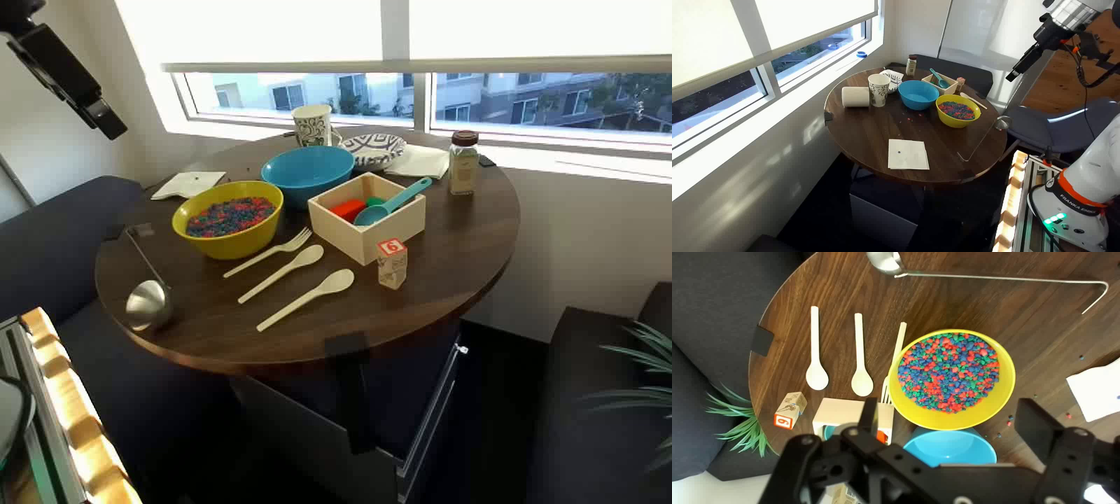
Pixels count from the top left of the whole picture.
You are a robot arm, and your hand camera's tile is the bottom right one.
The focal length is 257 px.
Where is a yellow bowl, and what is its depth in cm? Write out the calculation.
Position in the image: (998, 398)
Edge pixels: (889, 379), (1015, 379)
Size in pixels = 1015 - 889 = 126 px
Real size ≈ 17.2 cm
Distance = focal length × real size / size in pixels = 257 × 17.2 / 126 = 35.1 cm
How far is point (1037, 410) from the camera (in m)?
0.137
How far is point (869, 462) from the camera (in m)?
0.094
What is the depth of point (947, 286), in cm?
34.2
